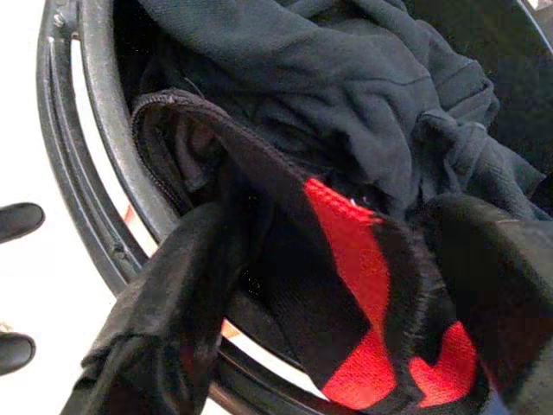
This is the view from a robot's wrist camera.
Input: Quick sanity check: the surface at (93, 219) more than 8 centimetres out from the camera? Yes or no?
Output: Yes.
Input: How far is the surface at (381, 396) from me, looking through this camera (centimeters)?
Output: Roughly 8.6 centimetres.
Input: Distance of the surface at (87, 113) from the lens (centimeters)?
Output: Roughly 11.4 centimetres.
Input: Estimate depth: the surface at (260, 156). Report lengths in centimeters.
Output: Roughly 8.2 centimetres.
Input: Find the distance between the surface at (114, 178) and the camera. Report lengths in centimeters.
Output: Roughly 10.7 centimetres.
